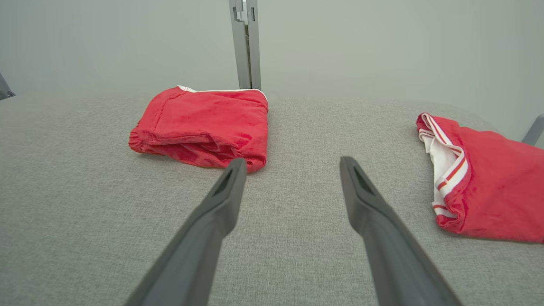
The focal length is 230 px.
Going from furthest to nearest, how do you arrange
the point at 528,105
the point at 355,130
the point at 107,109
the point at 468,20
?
the point at 528,105 → the point at 468,20 → the point at 107,109 → the point at 355,130

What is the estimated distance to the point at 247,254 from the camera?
201 mm

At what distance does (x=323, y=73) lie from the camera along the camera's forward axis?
73.2 cm

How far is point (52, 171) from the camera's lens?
0.932 ft

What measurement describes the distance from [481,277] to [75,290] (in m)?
0.323

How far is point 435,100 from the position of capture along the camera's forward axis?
28.50 inches

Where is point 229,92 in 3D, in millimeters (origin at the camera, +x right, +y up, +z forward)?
(-65, 93, 360)

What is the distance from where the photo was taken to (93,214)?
0.235 metres

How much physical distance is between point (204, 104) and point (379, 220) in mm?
285

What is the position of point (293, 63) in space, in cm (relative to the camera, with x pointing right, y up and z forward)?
(6.9, 28.2, 72.9)

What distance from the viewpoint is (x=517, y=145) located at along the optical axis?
0.882ft

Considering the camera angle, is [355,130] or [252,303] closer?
[252,303]

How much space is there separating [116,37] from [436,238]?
3.227 ft

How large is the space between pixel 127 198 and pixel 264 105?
0.207 metres

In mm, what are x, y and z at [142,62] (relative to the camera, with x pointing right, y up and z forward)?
(-443, 311, 807)

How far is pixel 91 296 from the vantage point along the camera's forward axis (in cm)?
18.3

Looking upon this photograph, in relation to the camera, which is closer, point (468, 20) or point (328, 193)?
point (328, 193)

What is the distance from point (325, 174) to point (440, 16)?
649 millimetres

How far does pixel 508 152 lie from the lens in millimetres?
256

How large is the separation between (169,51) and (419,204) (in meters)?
0.821

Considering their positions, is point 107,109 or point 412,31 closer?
point 107,109

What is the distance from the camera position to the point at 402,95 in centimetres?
73.1

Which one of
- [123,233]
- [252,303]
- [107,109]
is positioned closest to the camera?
[252,303]
